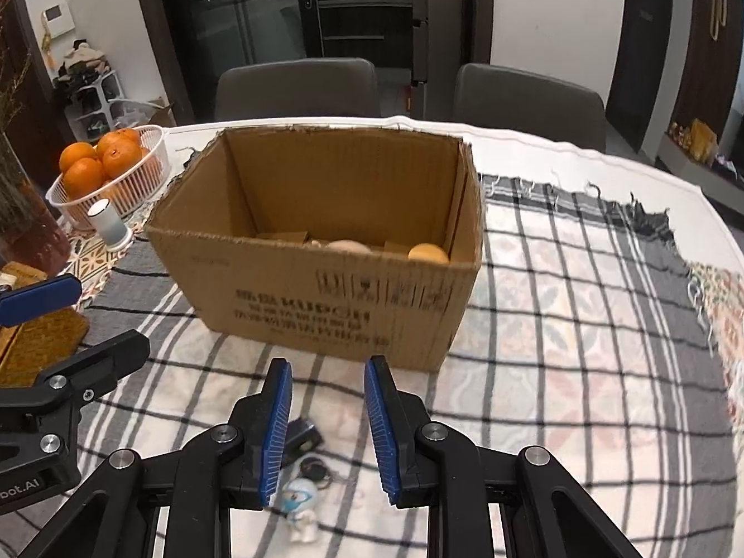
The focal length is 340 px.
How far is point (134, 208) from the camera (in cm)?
50.5
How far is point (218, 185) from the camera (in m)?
0.315
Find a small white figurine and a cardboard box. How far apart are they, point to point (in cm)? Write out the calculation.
Small white figurine: pixel (300, 493), depth: about 21.2 cm
Cardboard box: pixel (375, 186), depth: about 31.8 cm
Difference in the image plane: about 25.1 cm
Depth difference = 31.8 - 21.2 = 10.6 cm
Total distance = sqrt(difference in the image plane^2 + depth difference^2) = sqrt(25.1^2 + 10.6^2) = 27.2 cm
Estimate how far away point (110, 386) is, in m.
0.108
